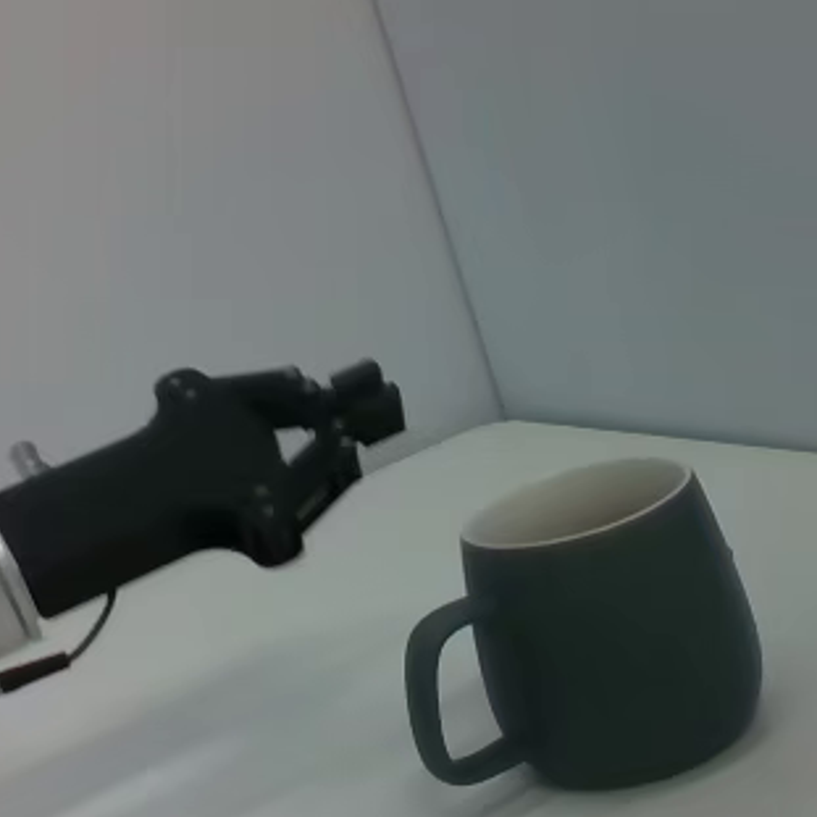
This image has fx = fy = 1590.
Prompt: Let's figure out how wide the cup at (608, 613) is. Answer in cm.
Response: Roughly 11.5cm.

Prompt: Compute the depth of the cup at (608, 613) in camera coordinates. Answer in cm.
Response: Roughly 49.7cm.

